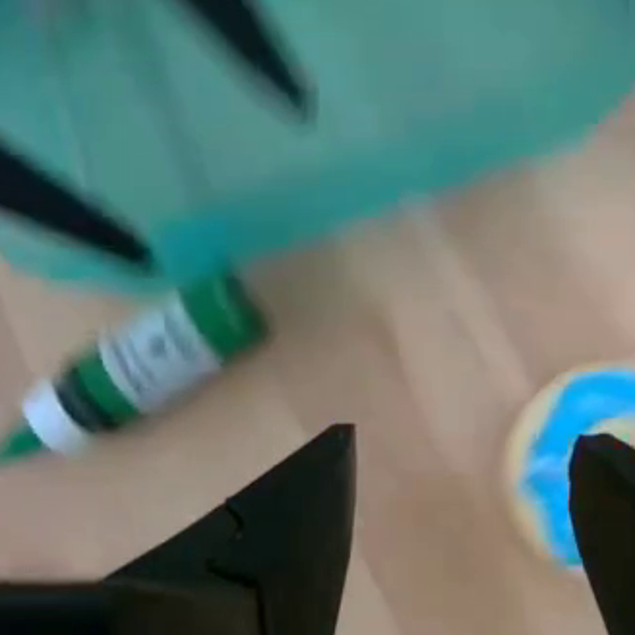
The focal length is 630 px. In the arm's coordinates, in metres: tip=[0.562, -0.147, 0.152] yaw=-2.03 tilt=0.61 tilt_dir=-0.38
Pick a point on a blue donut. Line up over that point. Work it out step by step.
Blue donut: at (608, 393)
Going straight down, the gripper lands at: (458, 481)
Error right in the picture: about 0.057 m
Error up in the picture: about 0.031 m
Picture right, in the arm's axes = (cos(yaw), sin(yaw)) = (cos(-2.03), sin(-2.03)) = (-0.443, -0.896)
Picture up, in the arm's axes = (-sin(yaw), cos(yaw)) = (0.896, -0.443)
Move = error right * picture right + error up * picture up = 0.057 * (-0.443, -0.896) + 0.031 * (0.896, -0.443) = (0.003, -0.065) m
Target = tip + move = (0.562, -0.147) + (0.003, -0.065) = (0.565, -0.212) m
Distance to move = sqrt(0.003^2 + (-0.065)^2) = 0.065 m
Already lined up (within 0.02 m)? 0.065 >= 0.02, so no
